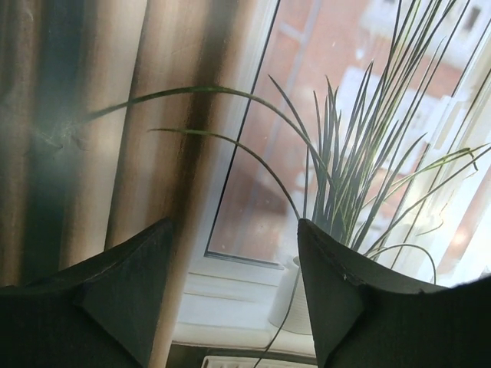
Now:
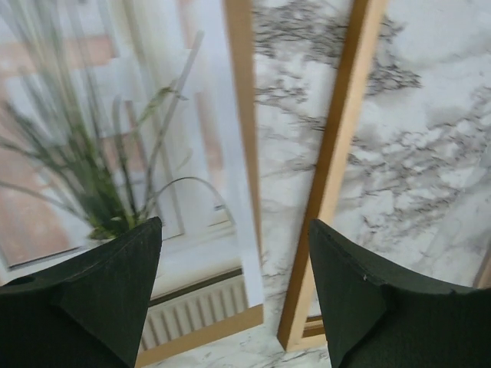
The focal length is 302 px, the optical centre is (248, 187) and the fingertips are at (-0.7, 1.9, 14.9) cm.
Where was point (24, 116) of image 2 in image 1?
[337, 111]
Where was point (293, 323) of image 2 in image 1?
out of view
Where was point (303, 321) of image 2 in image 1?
out of view
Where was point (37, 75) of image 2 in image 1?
[379, 79]
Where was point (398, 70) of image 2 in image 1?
out of view
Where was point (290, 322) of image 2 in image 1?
out of view
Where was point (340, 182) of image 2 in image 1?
out of view
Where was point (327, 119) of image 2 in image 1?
out of view
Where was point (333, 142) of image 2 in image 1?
out of view
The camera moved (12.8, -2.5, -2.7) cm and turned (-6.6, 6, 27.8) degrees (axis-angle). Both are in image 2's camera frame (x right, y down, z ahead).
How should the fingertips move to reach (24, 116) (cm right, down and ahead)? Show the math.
Same point in image 1: (337, 111)
Lens distortion: small
With the camera's turn undone = (337, 111) rotated by (6.6, -6, -27.8) degrees = (253, 49)
Parallax in x = 253 - 24 = 229 px
Pixels from centre = 253 - 248 = 5 px
Depth = (focal length * move right - pixels from centre * move ahead) / parallax = (302 * 12.8 - 5 * (-2.7)) / 229 = (3865.6 - (-13.5)) / 229 = 3879.1 / 229 = 16.9 cm
Right of the camera ~ -12.7 cm
Down from the camera ~ -4.0 cm
Offset = (right, down, depth) - fingertips = (-12.7, -4.0, 16.9) - (-0.7, 1.9, 14.9) = (-12.0, -5.9, 2.0) cm
Between the fingers? no
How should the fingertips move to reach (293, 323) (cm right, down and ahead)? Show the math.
Same point in image 1: out of view, so can't triangulate
Estimated depth ~ 28.9 cm
Right of the camera ~ 4.4 cm
Down from the camera ~ 13.2 cm
Offset = (right, down, depth) - fingertips = (4.4, 13.2, 28.9) - (-0.7, 1.9, 14.9) = (5.1, 11.3, 14.0) cm
Between the fingers? no
